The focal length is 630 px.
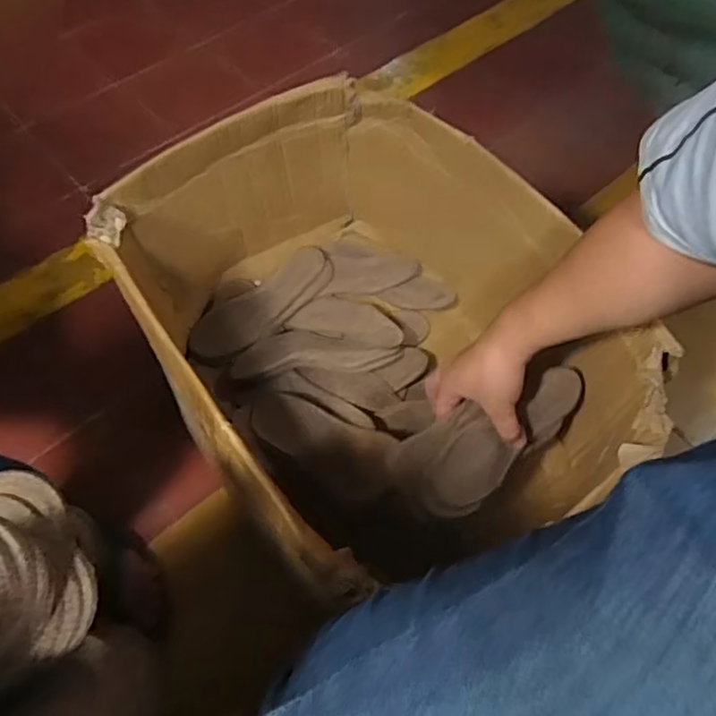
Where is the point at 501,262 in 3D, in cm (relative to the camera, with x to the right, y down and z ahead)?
(19.4, -12.9, 84.5)

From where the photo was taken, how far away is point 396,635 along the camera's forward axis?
27.7cm

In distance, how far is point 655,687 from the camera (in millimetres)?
253

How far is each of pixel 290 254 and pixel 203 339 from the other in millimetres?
204

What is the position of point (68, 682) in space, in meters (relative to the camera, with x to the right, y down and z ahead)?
(-0.126, 0.141, 0.273)

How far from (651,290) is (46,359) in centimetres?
81.1

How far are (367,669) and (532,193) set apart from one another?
580 millimetres

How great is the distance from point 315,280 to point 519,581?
0.728 m

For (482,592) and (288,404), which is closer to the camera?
(482,592)

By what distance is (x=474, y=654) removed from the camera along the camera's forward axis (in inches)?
10.24

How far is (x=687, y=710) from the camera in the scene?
0.250 meters

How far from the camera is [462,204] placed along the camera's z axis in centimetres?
83.1

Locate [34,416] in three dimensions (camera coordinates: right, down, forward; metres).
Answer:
(-0.462, 0.084, 0.893)

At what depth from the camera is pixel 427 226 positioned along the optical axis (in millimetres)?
927

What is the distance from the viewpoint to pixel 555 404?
2.449ft

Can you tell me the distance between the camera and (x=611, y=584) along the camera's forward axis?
0.279m

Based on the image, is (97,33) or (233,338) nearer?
(233,338)

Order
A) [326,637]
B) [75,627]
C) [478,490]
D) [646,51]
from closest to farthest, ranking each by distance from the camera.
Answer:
[75,627] → [326,637] → [478,490] → [646,51]

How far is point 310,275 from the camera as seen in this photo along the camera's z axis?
0.968 metres

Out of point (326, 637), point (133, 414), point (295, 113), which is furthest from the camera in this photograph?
point (133, 414)

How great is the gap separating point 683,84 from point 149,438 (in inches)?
41.25

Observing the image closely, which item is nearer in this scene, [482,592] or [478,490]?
[482,592]

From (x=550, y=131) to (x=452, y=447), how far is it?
0.840m
